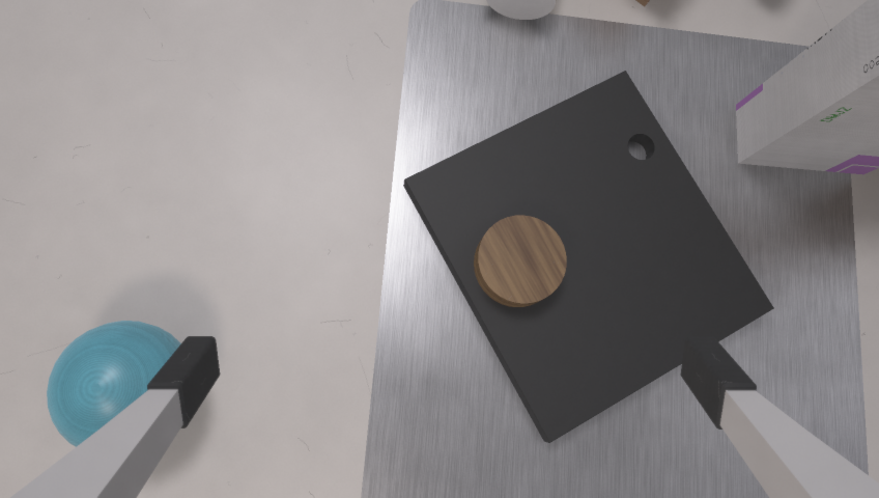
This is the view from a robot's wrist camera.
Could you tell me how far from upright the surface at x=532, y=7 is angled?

0°

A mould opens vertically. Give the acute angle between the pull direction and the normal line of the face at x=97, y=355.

25°

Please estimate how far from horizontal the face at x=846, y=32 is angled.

90°

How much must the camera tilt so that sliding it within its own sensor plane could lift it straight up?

77°

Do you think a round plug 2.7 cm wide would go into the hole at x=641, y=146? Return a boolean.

false

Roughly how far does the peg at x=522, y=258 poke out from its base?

1.7 cm

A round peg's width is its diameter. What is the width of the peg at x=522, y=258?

5.0 cm

